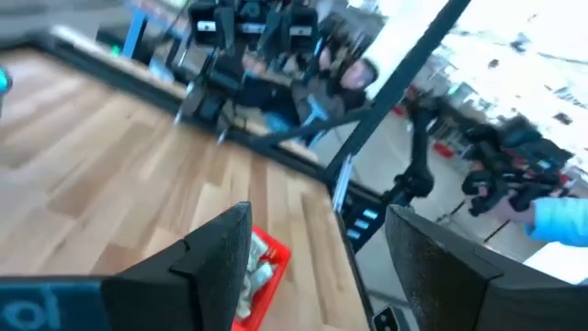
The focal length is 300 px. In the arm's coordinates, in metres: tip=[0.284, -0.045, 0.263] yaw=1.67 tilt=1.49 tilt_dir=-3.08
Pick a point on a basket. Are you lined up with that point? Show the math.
Basket: pixel (278, 254)
Where the gripper would land if lowered vertically: below the image
Gap right in the image ≈ 0.084 m
Gap up in the image ≈ 0.247 m
Image right, in the arm's axes = (cos(yaw), sin(yaw)) = (cos(1.67), sin(1.67)) = (-0.099, 0.995)
Image up, in the arm's axes = (-sin(yaw), cos(yaw)) = (-0.995, -0.099)
Move = gap right * image right + gap up * image up = 0.084 * (-0.099, 0.995) + 0.247 * (-0.995, -0.099) = (-0.254, 0.059) m
Target = tip + move = (0.284, -0.045) + (-0.254, 0.059) = (0.030, 0.014) m
Length of the move = sqrt((-0.254)^2 + 0.059^2) = 0.261 m
Lined up (within 0.02 m)? 0.261 >= 0.02, so no
